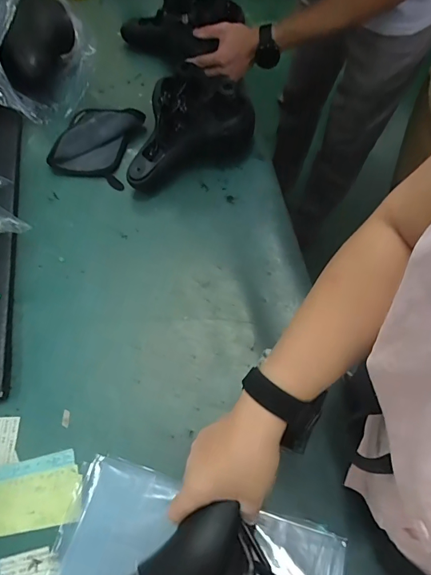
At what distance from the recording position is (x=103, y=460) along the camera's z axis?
488 mm

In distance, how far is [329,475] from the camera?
1.528 ft

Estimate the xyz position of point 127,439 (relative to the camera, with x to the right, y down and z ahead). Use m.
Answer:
(-0.112, 0.194, 0.501)

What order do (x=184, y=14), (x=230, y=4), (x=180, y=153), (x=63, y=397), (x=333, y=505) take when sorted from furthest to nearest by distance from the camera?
1. (x=230, y=4)
2. (x=184, y=14)
3. (x=180, y=153)
4. (x=63, y=397)
5. (x=333, y=505)

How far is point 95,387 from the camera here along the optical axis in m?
0.531

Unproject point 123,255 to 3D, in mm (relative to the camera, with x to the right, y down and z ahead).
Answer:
(-144, -50, 633)

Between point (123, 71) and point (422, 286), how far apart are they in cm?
79.3

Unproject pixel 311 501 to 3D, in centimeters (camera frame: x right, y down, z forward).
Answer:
(11.1, 24.9, 46.0)

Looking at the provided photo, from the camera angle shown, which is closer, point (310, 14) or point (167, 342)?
point (167, 342)

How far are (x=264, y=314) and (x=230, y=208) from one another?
19.8 centimetres

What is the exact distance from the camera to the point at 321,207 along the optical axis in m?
1.296

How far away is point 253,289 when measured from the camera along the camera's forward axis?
60.8cm

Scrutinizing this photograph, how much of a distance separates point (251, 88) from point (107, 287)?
89.1cm

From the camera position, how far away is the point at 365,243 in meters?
0.337

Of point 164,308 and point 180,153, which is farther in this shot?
point 180,153

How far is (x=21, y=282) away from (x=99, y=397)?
224 millimetres

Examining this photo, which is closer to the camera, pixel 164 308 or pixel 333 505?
pixel 333 505

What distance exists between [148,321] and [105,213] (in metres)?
0.215

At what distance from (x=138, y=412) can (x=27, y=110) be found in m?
0.594

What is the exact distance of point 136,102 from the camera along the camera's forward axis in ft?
2.735

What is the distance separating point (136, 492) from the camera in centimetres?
47.3

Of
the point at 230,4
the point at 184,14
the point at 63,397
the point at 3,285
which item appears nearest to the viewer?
the point at 63,397

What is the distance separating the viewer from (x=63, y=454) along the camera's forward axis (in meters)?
0.490
